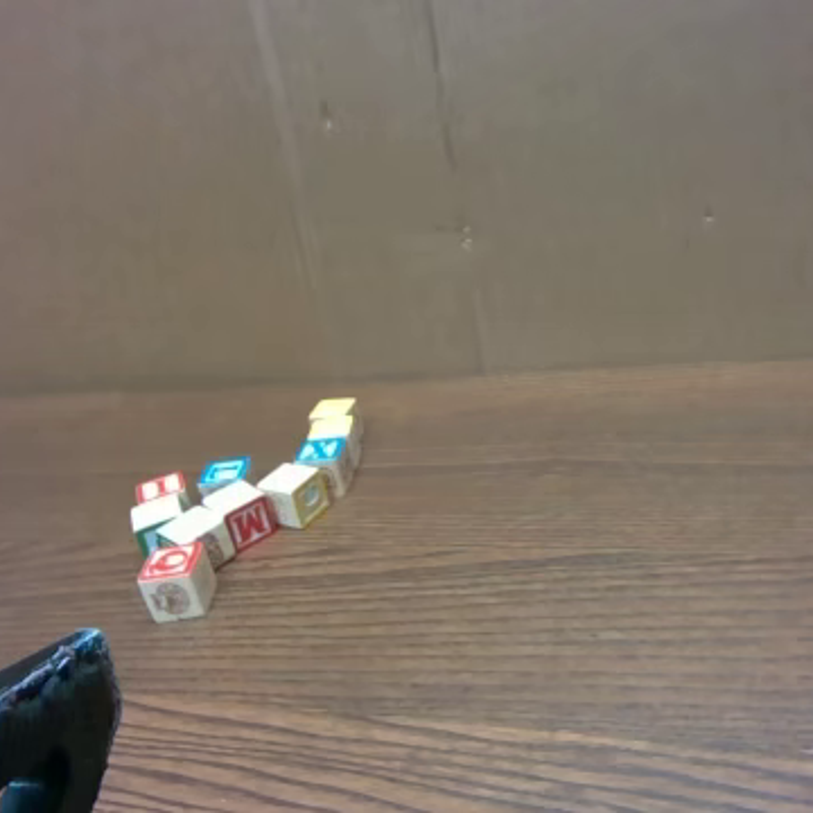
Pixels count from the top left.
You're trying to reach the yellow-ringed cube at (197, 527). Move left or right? Left.
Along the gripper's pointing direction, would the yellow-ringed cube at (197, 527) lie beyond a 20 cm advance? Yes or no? Yes.
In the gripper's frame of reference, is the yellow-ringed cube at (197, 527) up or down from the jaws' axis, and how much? Down 17.6 cm.
